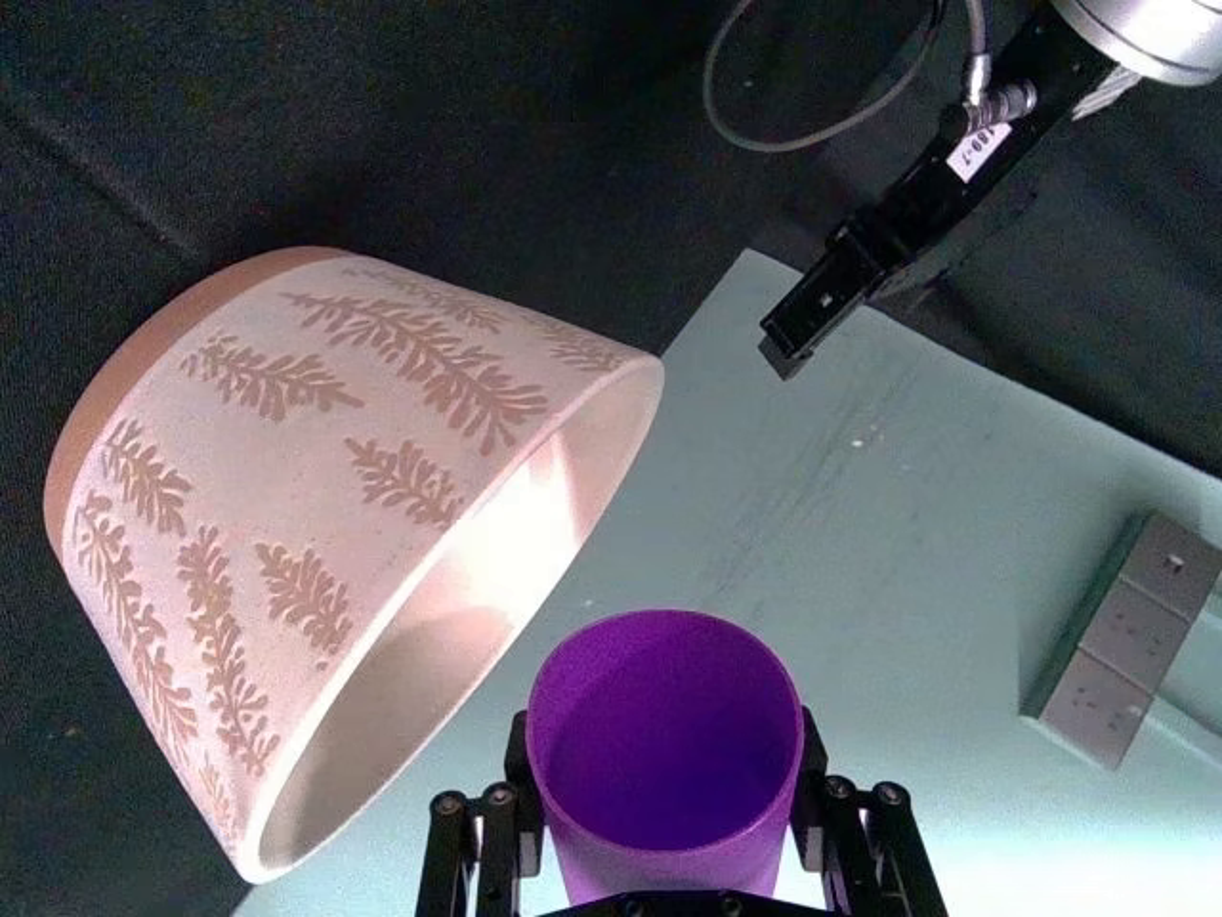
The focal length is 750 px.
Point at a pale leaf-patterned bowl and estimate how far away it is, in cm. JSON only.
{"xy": [325, 503], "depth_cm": 11.2}
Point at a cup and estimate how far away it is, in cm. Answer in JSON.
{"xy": [665, 749], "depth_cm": 16.7}
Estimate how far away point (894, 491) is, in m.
0.834
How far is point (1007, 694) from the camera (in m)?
0.783
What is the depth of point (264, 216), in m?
0.144
